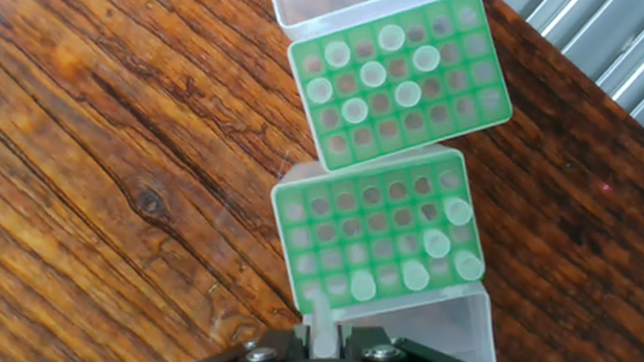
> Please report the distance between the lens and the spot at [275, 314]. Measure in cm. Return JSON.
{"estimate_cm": 55.3}
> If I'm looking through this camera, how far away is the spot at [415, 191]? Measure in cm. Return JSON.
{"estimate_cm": 40.6}
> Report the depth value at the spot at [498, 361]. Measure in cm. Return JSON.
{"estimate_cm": 55.5}
